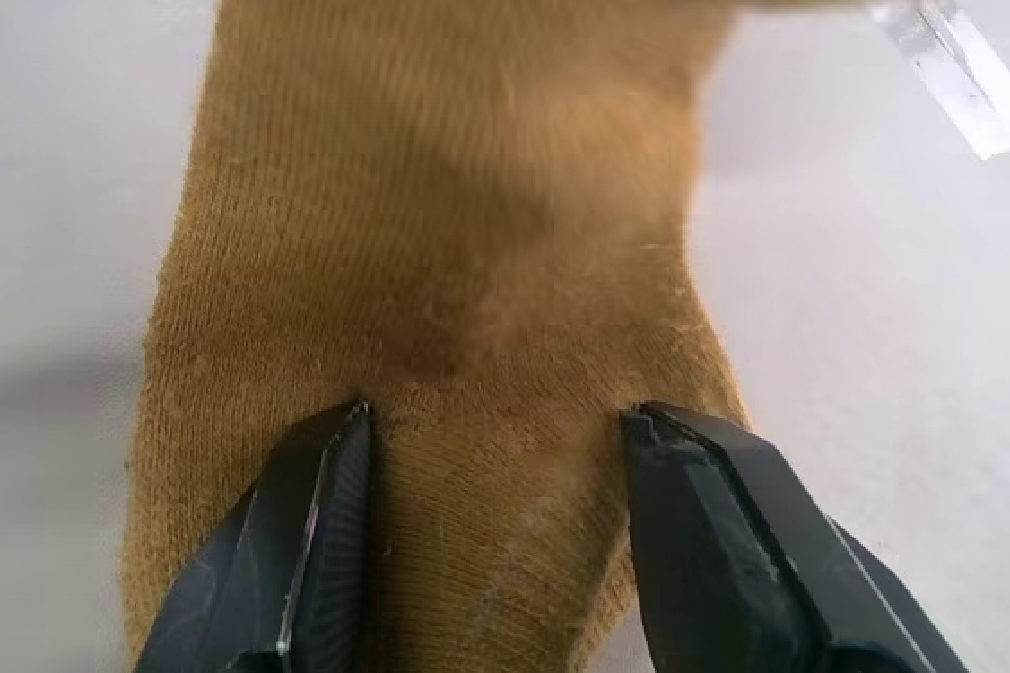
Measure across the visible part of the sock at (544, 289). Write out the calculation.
Real size ≈ 8.4 cm
Opposite edges: (197, 115), (734, 385)
Size in pixels = √((734 − 197)² + (385 − 115)²) = 601 px
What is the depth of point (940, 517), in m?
0.12
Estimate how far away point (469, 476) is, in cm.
9.3
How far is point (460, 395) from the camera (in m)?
0.10
